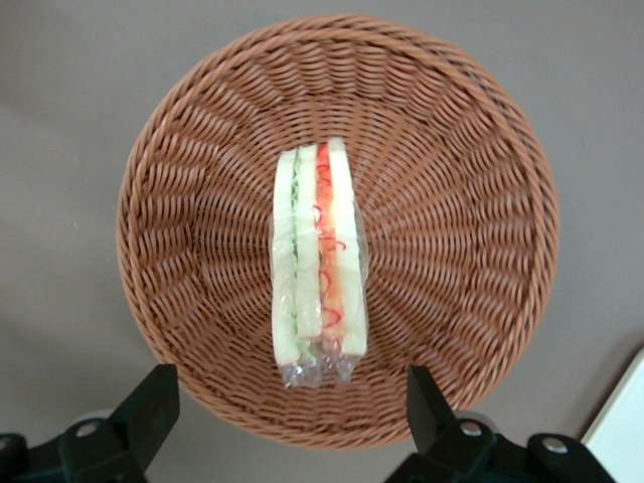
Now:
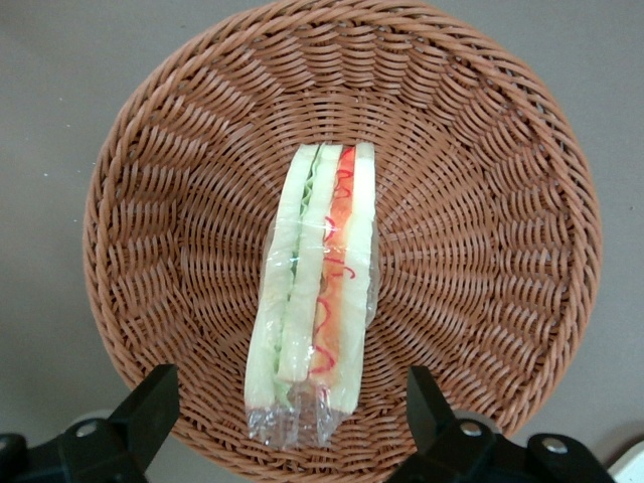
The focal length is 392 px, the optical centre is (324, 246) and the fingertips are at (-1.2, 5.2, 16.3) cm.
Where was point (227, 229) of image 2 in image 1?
[236, 238]
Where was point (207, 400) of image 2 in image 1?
[250, 387]
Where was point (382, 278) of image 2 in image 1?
[376, 249]
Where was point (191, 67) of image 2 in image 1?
[178, 109]
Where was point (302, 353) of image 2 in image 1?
[313, 312]
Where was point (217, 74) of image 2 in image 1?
[201, 109]
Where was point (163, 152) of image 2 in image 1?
[170, 183]
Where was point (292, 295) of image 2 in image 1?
[297, 272]
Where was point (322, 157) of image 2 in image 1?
[302, 158]
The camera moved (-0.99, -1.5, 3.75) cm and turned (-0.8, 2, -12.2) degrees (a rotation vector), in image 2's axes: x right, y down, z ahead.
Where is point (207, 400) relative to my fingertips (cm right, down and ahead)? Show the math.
Match in image 1: (250, 387)
Lens distortion: small
With the camera's turn undone = (250, 387) rotated by (0.8, -2, 12.2) degrees = (208, 362)
Shift in y = 362 - 400 = -38 px
Pixels from centre = 362 - 246 = 116 px
Depth = (focal length * move down - pixels from centre * move ahead) / shift = (392 * (-1.5) - 116 * 3.75) / (-38) = (-588 - 435) / (-38) = -1023 / (-38) = 26.9 cm
Right of the camera = (x - centre x) * depth / focal length = (207 - 324) * 26.9 / 392 = -8.0 cm
Down from the camera = (y - centre y) * depth / focal length = (400 - 246) * 26.9 / 392 = 10.6 cm
From the fingertips = (right, down, depth) - fingertips = (-8.0, 10.6, 26.9) - (-1.2, 5.2, 16.3) = (-6.8, 5.4, 10.6) cm
Between the fingers? no
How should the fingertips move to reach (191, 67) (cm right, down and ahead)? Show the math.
Match in image 1: (178, 109)
Lens distortion: small
With the camera's turn undone = (178, 109) rotated by (0.8, -2, 12.2) degrees = (195, 71)
Shift in x = 195 - 191 = 4 px, too small to triangulate
Estimated depth: about 20.2 cm
Right of the camera = (x - centre x) * depth / focal length = (191 - 324) * 20.2 / 392 = -6.9 cm
Down from the camera = (y - centre y) * depth / focal length = (67 - 246) * 20.2 / 392 = -9.2 cm
From the fingertips = (right, down, depth) - fingertips = (-6.9, -9.2, 20.2) - (-1.2, 5.2, 16.3) = (-5.7, -14.4, 3.9) cm
Between the fingers? no
